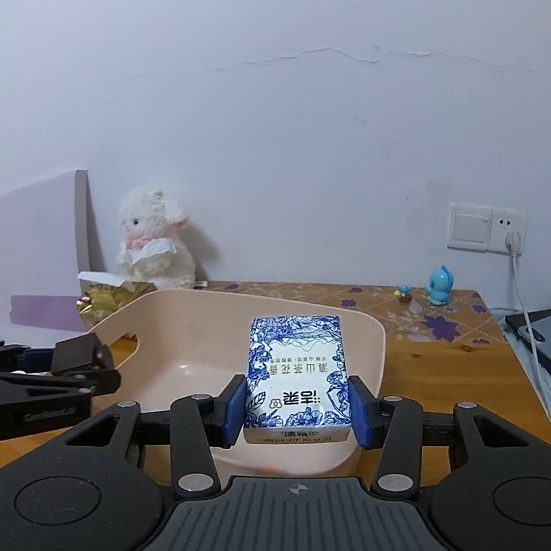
Input: For the longest reach from an image edge to the wall socket, should the arm enter from the right or left edge?
Output: left
Input: Is it correct to say that the black block seen at 75,350 sits farther from the camera than the wall socket?
Output: no
Input: If a vertical line swept across the image from right to left, which would it hit last: the black block seen at 75,350 or the wall socket?
Output: the black block
Input: If x were measured leftward from the right edge, which of the black block seen at 75,350 and the image centre would have the higher x, the object or the centre?
Output: the object
Input: Relative to the blue figurine, is steering to the right a move toward or away from it?
Output: toward
Input: Suppose the gripper picks items starting from the bottom of the frame and working up. Which of the wall socket or the black block seen at 75,350 does it pick second?
Output: the wall socket
